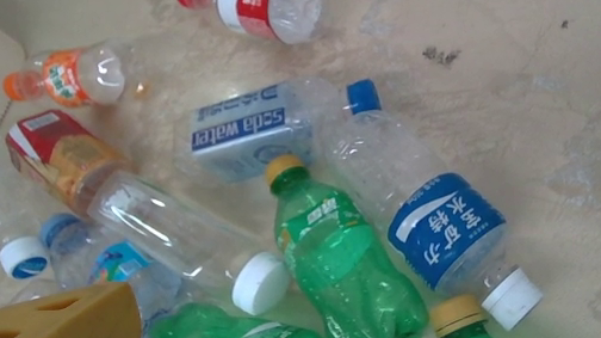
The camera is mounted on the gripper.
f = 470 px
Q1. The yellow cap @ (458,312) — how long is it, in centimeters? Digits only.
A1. 3.0

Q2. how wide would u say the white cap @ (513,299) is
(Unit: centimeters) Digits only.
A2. 2.8

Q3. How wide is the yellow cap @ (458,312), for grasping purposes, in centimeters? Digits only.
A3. 1.6

